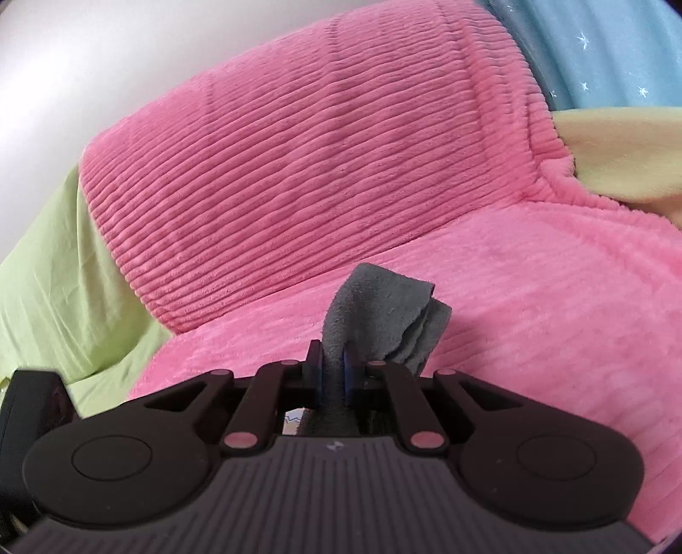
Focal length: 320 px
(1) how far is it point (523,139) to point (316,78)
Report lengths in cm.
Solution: about 34.0 cm
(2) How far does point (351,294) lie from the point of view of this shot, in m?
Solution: about 0.157 m
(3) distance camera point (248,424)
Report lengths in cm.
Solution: about 6.2 cm
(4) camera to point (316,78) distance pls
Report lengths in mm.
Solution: about 441 mm
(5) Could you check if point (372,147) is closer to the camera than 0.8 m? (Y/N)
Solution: Y
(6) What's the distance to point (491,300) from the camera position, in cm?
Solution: about 29.0 cm
